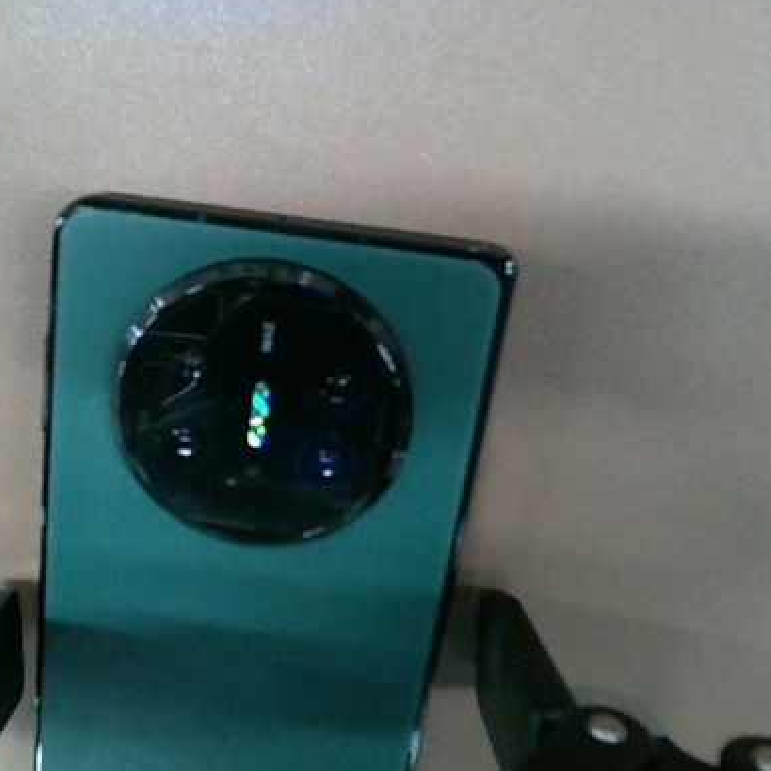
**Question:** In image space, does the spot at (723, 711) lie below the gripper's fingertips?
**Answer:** Yes

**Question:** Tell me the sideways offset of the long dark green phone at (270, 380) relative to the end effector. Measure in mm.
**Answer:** Right: 5 mm

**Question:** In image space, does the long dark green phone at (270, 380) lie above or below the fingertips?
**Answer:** Above

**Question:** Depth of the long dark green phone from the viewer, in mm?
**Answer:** 119 mm

